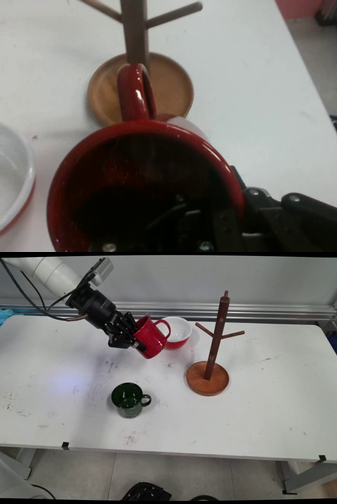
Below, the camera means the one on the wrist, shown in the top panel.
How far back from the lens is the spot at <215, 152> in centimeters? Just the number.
13.8
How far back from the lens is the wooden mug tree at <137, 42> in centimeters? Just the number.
34.4
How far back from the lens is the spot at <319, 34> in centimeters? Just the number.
135.0
